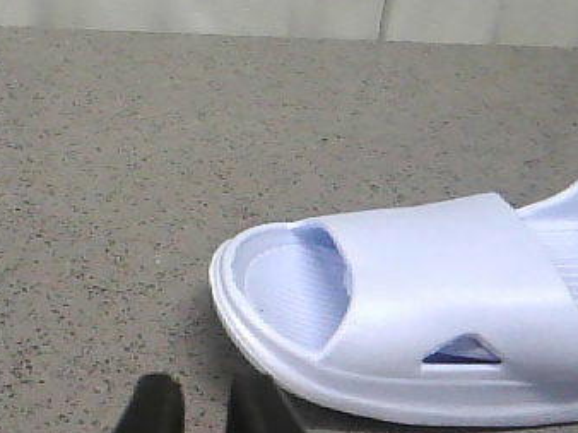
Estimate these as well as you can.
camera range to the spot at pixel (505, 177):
49.4cm
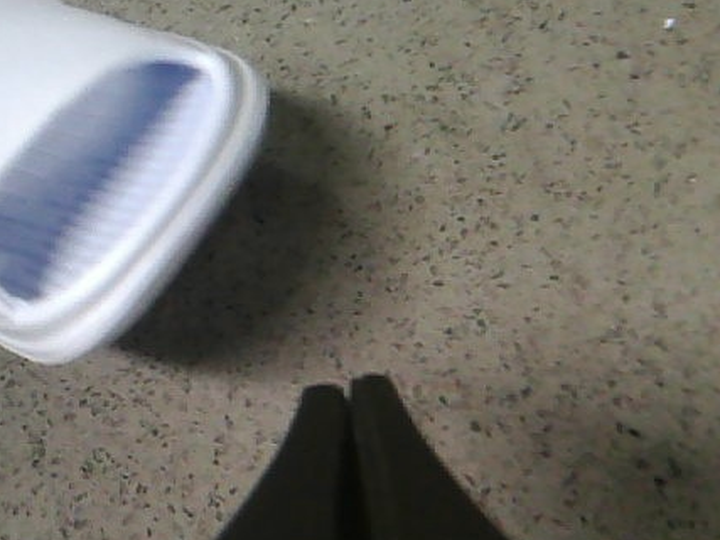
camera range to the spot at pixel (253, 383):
24.2cm
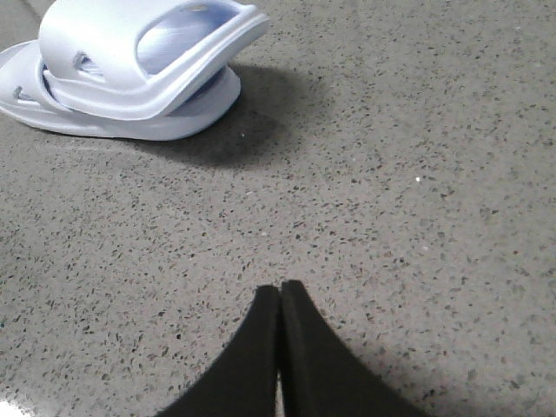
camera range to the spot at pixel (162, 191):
26.4cm
